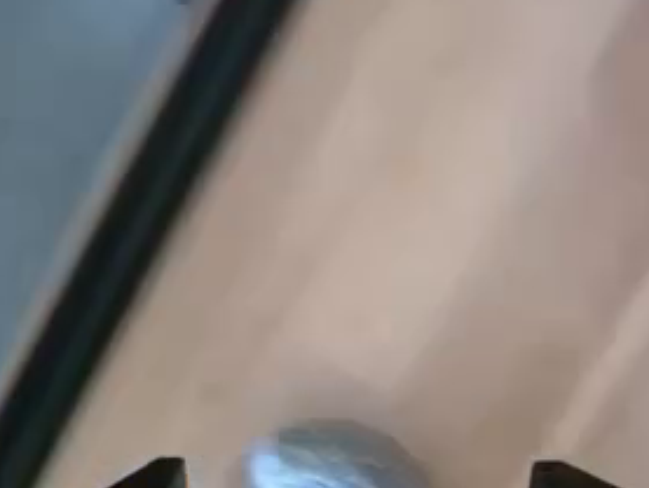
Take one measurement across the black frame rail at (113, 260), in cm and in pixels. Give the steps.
Physical size: about 2.3 cm
Opposite edges: (86, 246), (144, 277)
Apparent size = sqrt((144 - 86)^2 + (277 - 246)^2) = 66 px
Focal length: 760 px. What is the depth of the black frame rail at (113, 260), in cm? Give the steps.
Distance = focal length * physical size / apparent size = 760 * 2.3 / 66 = 26.5 cm
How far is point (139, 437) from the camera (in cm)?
27.2
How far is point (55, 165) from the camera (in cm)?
124.0
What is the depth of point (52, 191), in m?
1.240
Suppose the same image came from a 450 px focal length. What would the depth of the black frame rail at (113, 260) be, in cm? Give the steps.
Distance = focal length * physical size / apparent size = 450 * 2.3 / 66 = 15.7 cm
